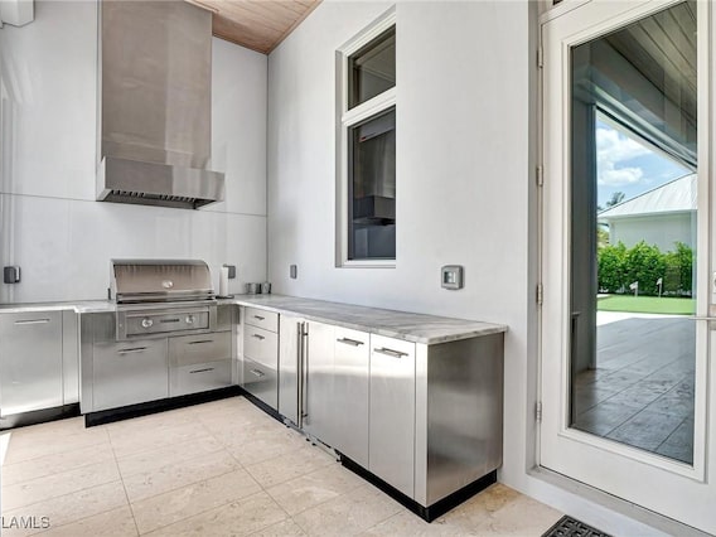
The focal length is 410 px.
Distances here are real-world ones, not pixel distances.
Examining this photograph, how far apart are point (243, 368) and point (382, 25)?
2995 mm

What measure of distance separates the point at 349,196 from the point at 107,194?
2.01 m

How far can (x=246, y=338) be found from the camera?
3589 millimetres

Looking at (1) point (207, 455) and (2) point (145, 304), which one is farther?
(2) point (145, 304)

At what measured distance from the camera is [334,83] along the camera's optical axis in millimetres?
3550

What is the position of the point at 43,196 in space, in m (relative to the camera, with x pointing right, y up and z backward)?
(-2.54, 0.59, -3.40)

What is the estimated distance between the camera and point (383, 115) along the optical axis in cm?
320

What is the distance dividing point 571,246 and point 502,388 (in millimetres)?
823

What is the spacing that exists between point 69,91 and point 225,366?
104 inches

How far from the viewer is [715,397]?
1.58 metres

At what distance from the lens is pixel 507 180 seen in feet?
7.07

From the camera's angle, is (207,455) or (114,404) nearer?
(207,455)

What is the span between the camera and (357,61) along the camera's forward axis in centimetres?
356

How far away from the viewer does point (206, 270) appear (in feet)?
12.5

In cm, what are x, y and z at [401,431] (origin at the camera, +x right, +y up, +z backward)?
(21, -78, -197)

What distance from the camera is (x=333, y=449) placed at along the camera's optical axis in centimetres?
253

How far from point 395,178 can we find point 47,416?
314 centimetres

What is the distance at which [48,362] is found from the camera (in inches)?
122

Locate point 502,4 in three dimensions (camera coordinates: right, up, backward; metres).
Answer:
(0.76, 1.40, -2.17)

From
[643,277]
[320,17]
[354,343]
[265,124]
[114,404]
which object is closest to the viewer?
[643,277]

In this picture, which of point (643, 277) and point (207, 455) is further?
point (207, 455)

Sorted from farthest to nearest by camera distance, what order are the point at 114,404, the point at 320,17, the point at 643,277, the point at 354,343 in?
the point at 320,17 → the point at 114,404 → the point at 354,343 → the point at 643,277

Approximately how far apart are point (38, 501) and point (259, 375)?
1516mm
